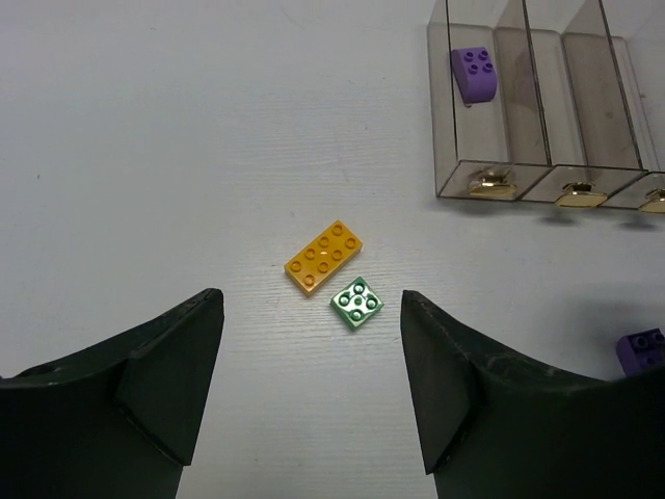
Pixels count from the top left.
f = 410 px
Q1. Which way would you flick the purple lego at pixel (474, 72), right or left from the camera's view, to widen its gap to the green lego at pixel (356, 301)?
A1. Right

Q2. Would a robot be mistaken if it reported that the purple lego at pixel (474, 72) appears right of the yellow lego at pixel (336, 244) in the camera image?
A2. No

